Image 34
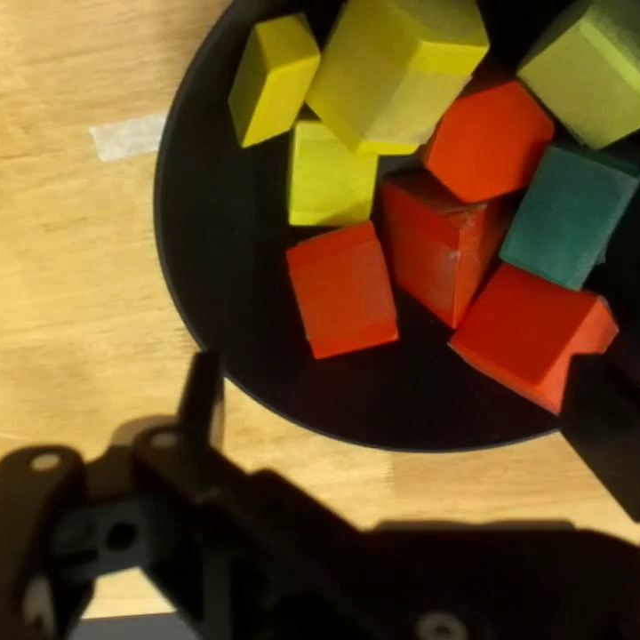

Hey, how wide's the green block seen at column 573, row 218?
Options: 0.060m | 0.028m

0.028m

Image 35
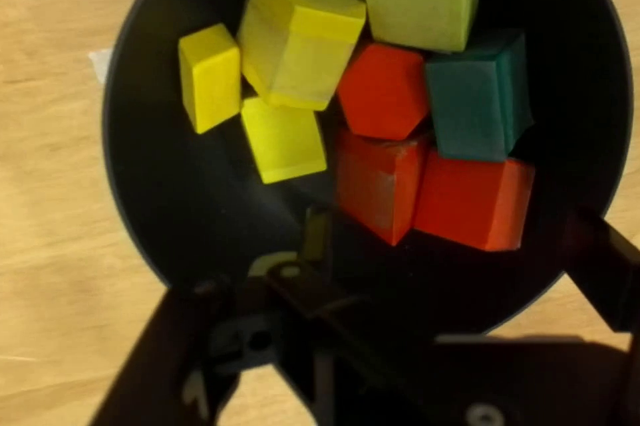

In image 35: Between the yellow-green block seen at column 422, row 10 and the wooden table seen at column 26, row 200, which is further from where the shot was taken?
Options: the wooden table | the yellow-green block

the wooden table

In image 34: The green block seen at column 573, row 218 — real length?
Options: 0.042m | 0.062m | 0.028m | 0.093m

0.042m

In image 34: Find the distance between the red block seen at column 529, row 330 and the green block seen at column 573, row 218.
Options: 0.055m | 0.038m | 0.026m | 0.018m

0.038m

